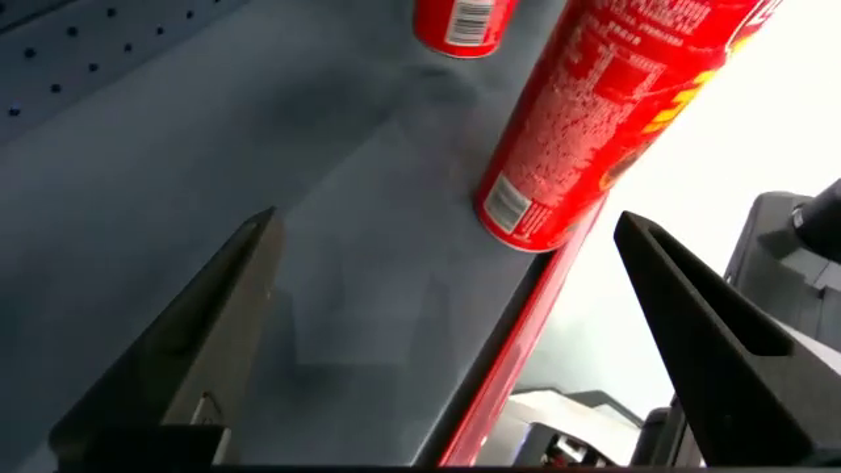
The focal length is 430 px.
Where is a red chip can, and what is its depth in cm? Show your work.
Location: (591, 125)
Endpoints: (550, 39), (657, 137)
Apparent size = sqrt((657 - 550)**2 + (137 - 39)**2) = 145 px
Physical size ~ 6.2 cm
Distance from the camera = focal length * physical size / apparent size = 430 * 6.2 / 145 = 18.4 cm
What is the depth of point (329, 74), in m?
0.312
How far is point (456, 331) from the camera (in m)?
0.229
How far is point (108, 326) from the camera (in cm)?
20.8
